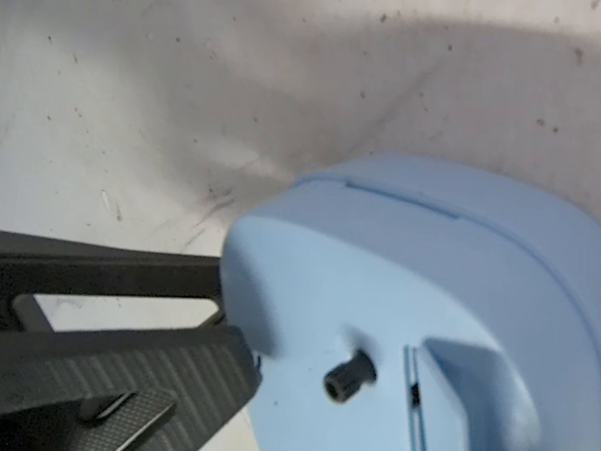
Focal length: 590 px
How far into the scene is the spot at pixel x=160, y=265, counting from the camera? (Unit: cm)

16.4

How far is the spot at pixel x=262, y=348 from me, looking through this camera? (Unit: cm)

14.0

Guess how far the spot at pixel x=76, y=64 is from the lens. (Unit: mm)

273

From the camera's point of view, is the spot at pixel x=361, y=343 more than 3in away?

Yes

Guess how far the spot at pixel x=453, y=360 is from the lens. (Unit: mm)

93

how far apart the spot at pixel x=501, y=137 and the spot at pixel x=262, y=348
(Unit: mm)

69

